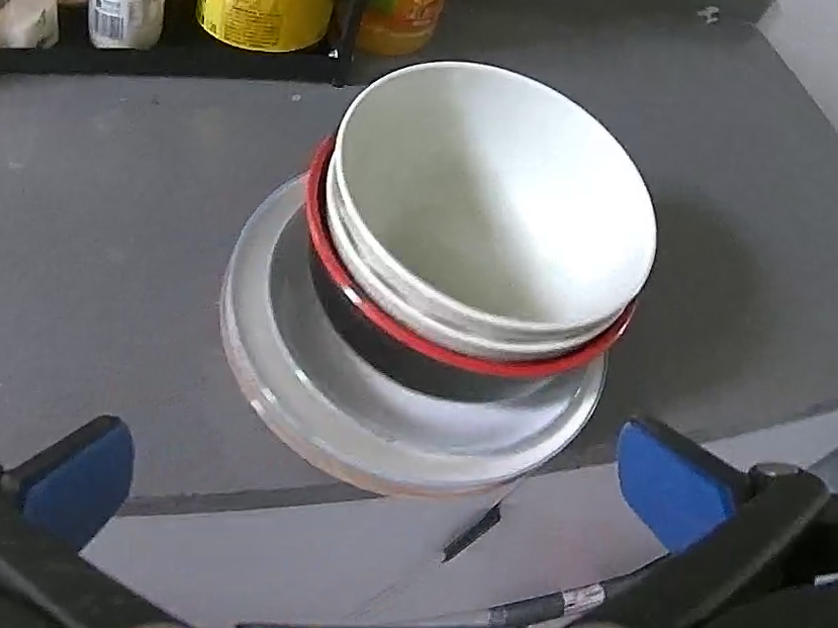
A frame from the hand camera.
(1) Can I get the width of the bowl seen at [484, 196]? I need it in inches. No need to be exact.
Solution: Around 6 in across.
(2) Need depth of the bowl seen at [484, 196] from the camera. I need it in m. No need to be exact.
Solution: Around 0.39 m.
